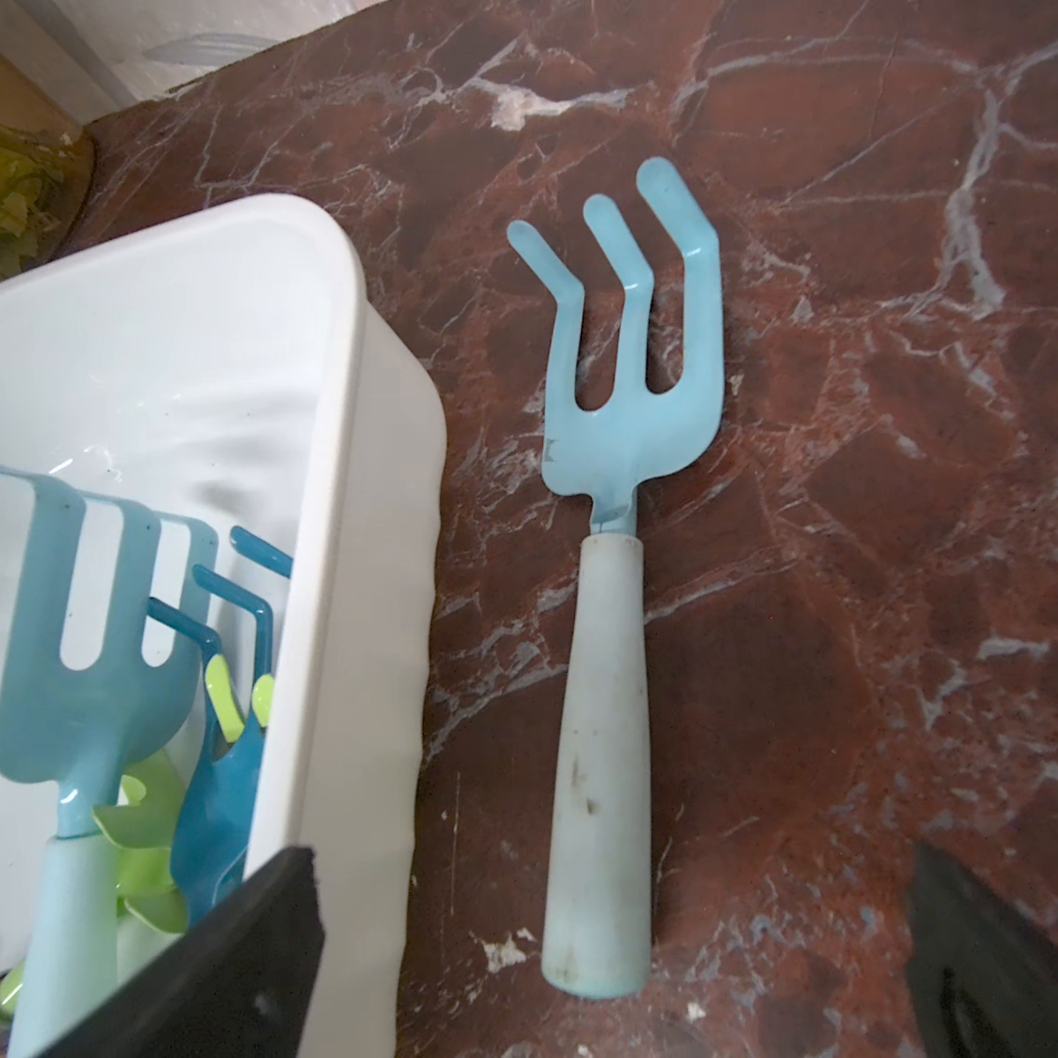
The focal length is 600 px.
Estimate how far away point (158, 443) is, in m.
0.261
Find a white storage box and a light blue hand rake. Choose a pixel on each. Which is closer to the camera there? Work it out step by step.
White storage box: at (187, 368), depth ≈ 22.9 cm
Light blue hand rake: at (645, 435), depth ≈ 18.1 cm
Compare the depths: 18.1 < 22.9
Answer: light blue hand rake
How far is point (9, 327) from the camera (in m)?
0.216
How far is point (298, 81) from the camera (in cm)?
32.1
